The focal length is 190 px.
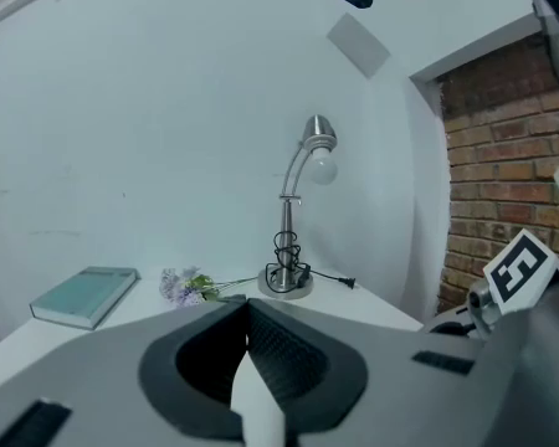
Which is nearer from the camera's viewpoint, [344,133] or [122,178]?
[122,178]

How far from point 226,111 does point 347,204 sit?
47.1 cm

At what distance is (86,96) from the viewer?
1.000 ft

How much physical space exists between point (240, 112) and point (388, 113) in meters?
0.493

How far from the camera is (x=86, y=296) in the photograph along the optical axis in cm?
27.0

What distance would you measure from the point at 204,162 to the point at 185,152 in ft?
0.192

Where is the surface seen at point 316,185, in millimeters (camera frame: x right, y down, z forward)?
(114, -115, 570)

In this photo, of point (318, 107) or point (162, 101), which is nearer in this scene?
point (162, 101)

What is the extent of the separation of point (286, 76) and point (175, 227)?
573 millimetres

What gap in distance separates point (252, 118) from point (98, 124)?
1.504 ft

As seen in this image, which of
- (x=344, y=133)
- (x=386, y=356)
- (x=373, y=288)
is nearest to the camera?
(x=386, y=356)

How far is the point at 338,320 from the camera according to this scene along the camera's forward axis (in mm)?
75

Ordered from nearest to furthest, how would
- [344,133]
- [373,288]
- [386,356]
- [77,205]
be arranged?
[386,356] < [77,205] < [344,133] < [373,288]

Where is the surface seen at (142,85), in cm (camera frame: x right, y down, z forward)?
(-38.0, -40.1, 36.5)

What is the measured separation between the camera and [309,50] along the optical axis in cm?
51.2

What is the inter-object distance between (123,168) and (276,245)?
1.549 feet

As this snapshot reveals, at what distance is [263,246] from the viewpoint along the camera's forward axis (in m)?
0.538

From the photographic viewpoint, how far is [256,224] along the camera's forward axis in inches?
20.62

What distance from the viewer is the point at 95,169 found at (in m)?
0.357

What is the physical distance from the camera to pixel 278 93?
49.8 centimetres

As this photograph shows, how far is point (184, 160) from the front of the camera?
0.440 metres

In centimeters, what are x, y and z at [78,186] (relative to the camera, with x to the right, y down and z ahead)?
(-56.5, -9.8, 34.5)

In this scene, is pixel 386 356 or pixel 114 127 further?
pixel 114 127
